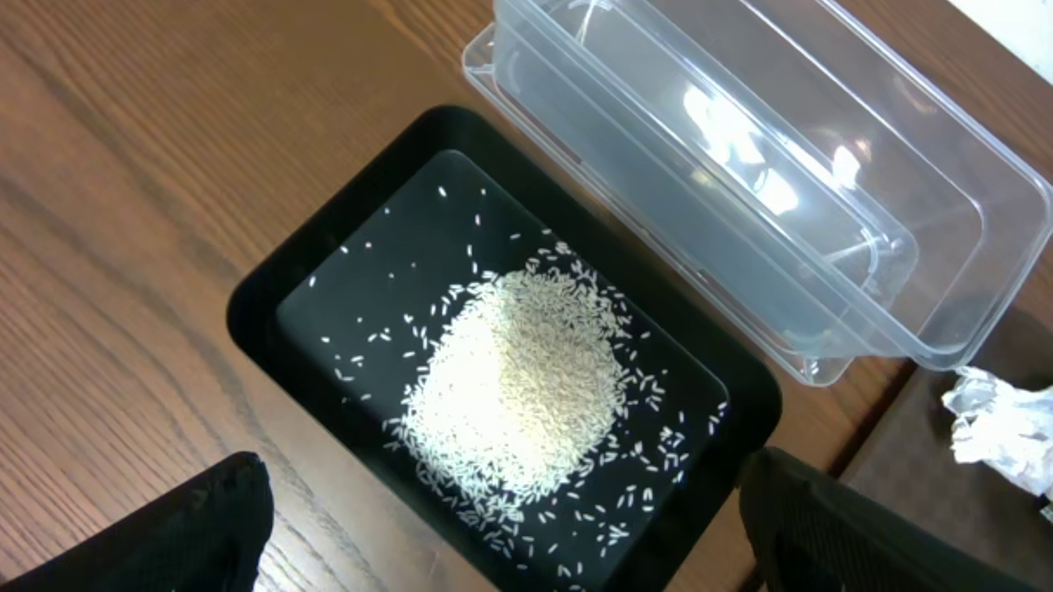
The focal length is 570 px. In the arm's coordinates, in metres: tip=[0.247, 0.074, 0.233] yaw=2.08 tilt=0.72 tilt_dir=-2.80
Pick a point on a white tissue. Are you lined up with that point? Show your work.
White tissue: at (1005, 415)
Where the gripper would land, going straight down: (437, 440)
Gap right in the picture ≈ 0.348 m
Gap up in the picture ≈ 0.016 m
Picture right, in the arm's axes = (cos(yaw), sin(yaw)) = (cos(2.08), sin(2.08)) = (-0.487, 0.873)
Picture up, in the arm's axes = (-sin(yaw), cos(yaw)) = (-0.873, -0.487)
Move = gap right × picture right + gap up × picture up = 0.348 × (-0.487, 0.873) + 0.016 × (-0.873, -0.487) = (-0.183, 0.296) m
Goal = tip + move = (0.247, 0.074) + (-0.183, 0.296) = (0.064, 0.370) m
Length of the move = √((-0.183)² + 0.296²) = 0.348 m
Lined up (within 0.02 m)? 0.348 ≥ 0.02, so no
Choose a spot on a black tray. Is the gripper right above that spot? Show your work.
Black tray: at (450, 155)
Where the gripper would land, going straight down: (437, 440)
Gap right in the picture ≈ 0.001 m
Gap up in the picture ≈ 0.178 m
Picture right, in the arm's axes = (cos(yaw), sin(yaw)) = (cos(2.08), sin(2.08)) = (-0.487, 0.873)
Picture up, in the arm's axes = (-sin(yaw), cos(yaw)) = (-0.873, -0.487)
Move = gap right × picture right + gap up × picture up = 0.001 × (-0.487, 0.873) + 0.178 × (-0.873, -0.487) = (-0.156, -0.086) m
Goal = tip + move = (0.247, 0.074) + (-0.156, -0.086) = (0.091, -0.012) m
Length of the move = √((-0.156)² + (-0.086)²) = 0.178 m
Lined up (within 0.02 m)? 0.178 ≥ 0.02, so no
